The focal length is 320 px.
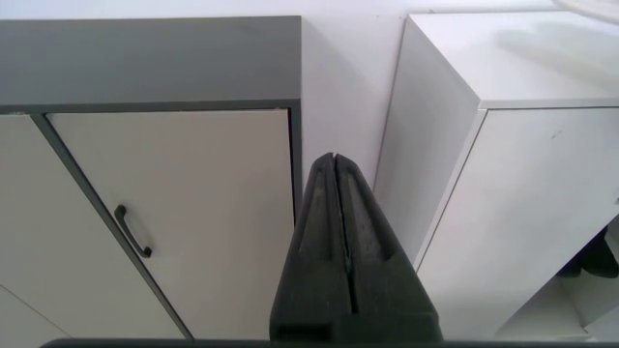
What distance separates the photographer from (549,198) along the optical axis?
1.345ft

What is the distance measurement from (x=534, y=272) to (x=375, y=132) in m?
0.383

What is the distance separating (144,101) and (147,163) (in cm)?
8.0

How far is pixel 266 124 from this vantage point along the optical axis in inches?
12.70

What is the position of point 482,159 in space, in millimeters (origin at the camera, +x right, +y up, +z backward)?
(196, 22, -358)

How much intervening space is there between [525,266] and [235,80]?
54.2 centimetres

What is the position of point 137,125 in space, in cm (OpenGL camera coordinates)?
(-17.4, 5.4, -32.0)

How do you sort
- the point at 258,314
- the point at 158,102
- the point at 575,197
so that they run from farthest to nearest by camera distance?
the point at 258,314 → the point at 575,197 → the point at 158,102

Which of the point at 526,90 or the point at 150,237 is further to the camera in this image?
the point at 150,237

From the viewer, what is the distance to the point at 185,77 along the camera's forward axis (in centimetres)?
34.0

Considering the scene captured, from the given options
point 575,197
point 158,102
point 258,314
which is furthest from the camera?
point 258,314

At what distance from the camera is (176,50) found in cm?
39.7

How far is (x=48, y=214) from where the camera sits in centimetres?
40.7

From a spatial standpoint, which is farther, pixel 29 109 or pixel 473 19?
pixel 473 19

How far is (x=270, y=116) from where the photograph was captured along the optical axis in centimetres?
31.7

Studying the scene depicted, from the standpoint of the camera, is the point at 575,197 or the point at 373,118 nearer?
the point at 575,197

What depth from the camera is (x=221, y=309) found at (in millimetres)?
619

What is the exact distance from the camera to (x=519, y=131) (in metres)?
0.334

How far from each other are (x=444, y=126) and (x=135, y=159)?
0.363 m

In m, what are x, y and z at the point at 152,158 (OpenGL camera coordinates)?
(-0.174, 0.022, -0.350)

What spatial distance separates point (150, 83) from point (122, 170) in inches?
4.20

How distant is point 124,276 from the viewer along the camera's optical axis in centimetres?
52.1
